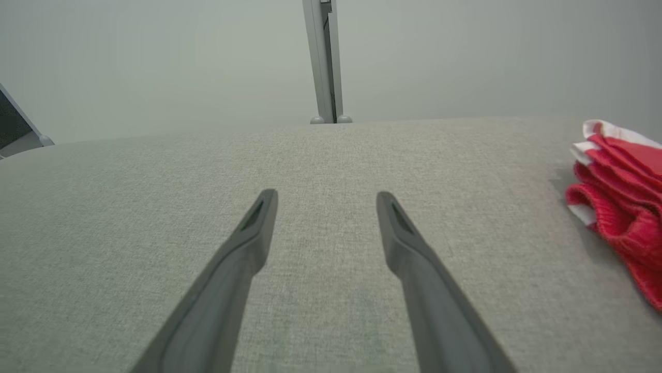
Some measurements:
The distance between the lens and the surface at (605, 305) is 13.2 centimetres.
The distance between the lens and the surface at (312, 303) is 15.1 centimetres.
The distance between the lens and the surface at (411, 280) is 7.4 centimetres.
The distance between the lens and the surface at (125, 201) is 24.8 centimetres.
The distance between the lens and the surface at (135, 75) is 64.1 centimetres.
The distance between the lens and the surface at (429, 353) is 6.0 centimetres.
